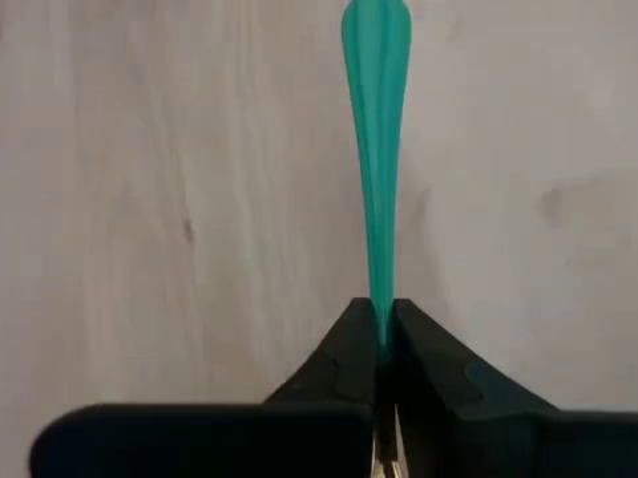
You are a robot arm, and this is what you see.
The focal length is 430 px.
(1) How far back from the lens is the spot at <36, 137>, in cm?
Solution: 19
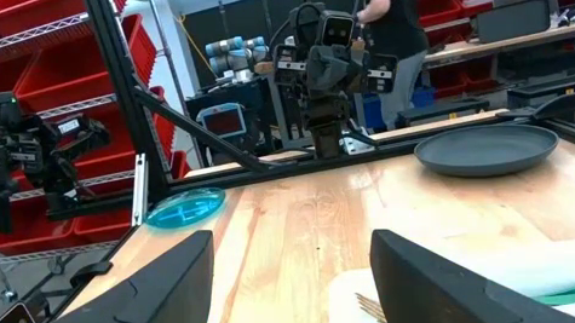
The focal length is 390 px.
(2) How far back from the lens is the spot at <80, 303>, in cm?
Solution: 47
